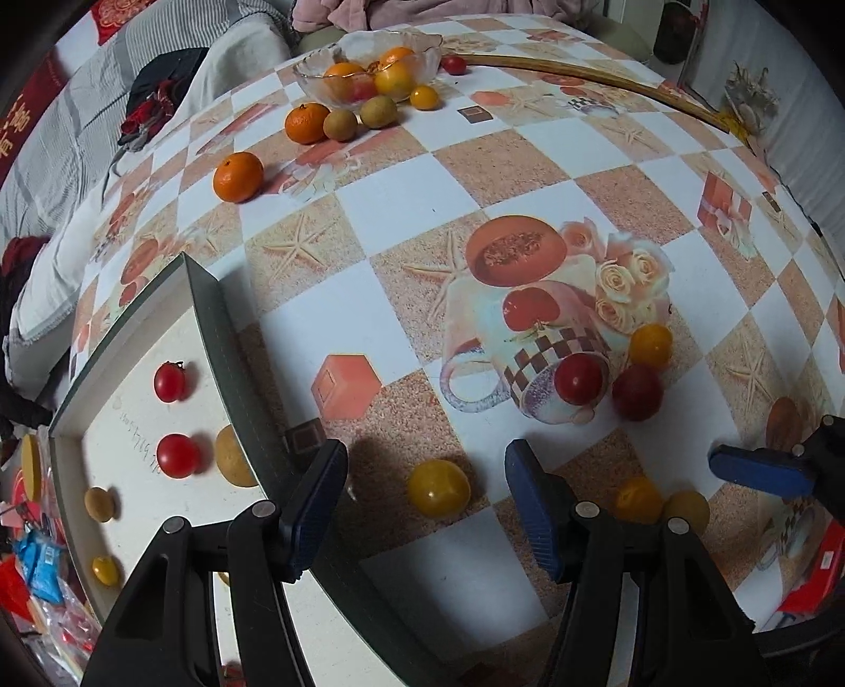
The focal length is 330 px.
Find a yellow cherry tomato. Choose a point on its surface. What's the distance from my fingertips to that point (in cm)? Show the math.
Where the fingertips would meet: pixel (425, 445), depth ≈ 13.1 cm
Yellow cherry tomato: pixel (438, 485), depth ≈ 10.7 cm
Forward = object depth - fingertip depth = 10.7 - 13.1 = -2.4 cm
Right of the fingertips ≈ 0.5 cm
Down from the fingertips ≈ 0.8 cm
Straight-line distance = √(forward² + right² + down²) = √((-2.4)² + 0.5² + 0.8²) = 2.6 cm
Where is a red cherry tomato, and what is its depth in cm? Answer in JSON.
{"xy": [177, 454], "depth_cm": 11.6}
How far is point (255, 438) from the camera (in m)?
0.110
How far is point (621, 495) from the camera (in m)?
0.103
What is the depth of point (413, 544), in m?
0.116
